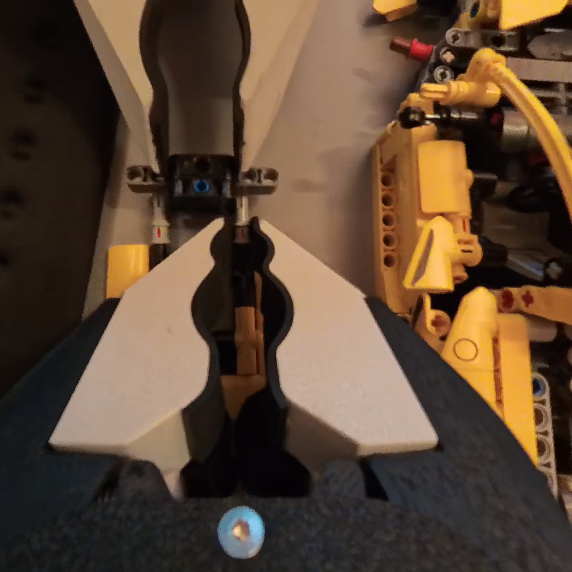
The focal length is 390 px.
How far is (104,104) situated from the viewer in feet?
0.46

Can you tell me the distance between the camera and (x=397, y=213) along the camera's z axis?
5.70 inches

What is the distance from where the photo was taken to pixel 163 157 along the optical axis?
12.0 cm

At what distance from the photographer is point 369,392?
0.248 ft

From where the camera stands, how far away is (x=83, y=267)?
138 millimetres

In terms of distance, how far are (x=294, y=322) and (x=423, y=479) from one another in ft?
0.13

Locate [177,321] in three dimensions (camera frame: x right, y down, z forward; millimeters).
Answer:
(-25, 8, 87)

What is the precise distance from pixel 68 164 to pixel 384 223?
12.2 centimetres

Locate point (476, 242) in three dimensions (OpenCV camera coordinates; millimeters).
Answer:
(55, -14, 122)

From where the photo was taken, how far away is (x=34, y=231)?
125 mm

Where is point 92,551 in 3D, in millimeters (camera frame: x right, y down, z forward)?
(-24, 32, 48)

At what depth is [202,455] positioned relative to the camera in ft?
0.25

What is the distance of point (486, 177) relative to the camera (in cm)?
12.6

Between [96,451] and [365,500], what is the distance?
42mm

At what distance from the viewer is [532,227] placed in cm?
14.7
